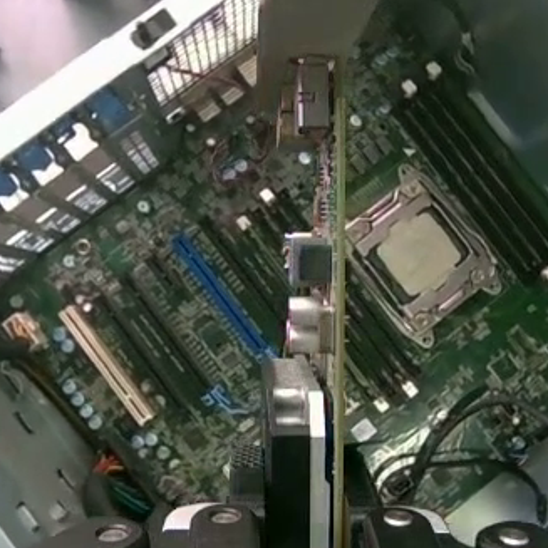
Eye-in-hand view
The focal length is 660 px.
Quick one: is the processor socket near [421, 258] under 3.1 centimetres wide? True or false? False
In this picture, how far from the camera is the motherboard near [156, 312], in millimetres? 416 millimetres or so.
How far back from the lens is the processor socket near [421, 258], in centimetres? 41.8 centimetres from the camera.
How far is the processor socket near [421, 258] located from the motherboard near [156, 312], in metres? 0.171 metres or so.
